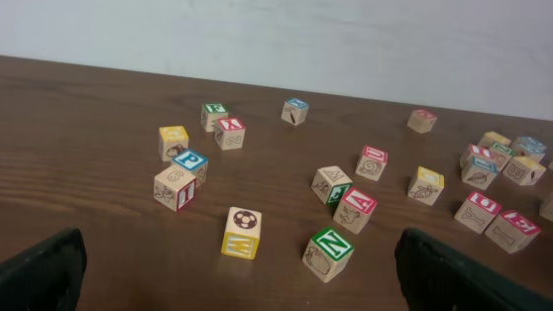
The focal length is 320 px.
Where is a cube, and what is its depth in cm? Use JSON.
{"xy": [511, 231], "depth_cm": 33.6}
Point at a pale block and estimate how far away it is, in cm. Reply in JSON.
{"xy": [479, 210], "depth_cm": 35.3}
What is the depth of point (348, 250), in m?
0.274
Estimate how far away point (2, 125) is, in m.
0.395
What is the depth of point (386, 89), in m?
0.650
